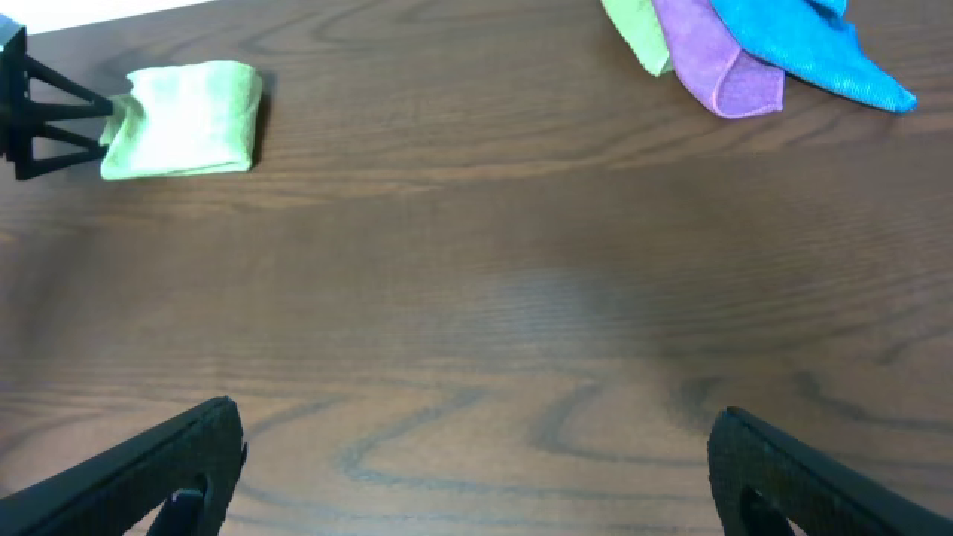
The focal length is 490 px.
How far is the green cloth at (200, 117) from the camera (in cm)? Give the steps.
Real span ≈ 15.6 cm
Endpoints: (106, 124), (254, 114)
Span in pixels = √((254 − 106)² + (124 − 114)²) = 148 px
Distance = focal length × real span ÷ span in pixels = 490 × 15.6 ÷ 148 = 51.6 cm
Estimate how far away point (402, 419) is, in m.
0.34
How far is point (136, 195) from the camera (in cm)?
49.1
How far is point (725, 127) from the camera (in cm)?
40.6
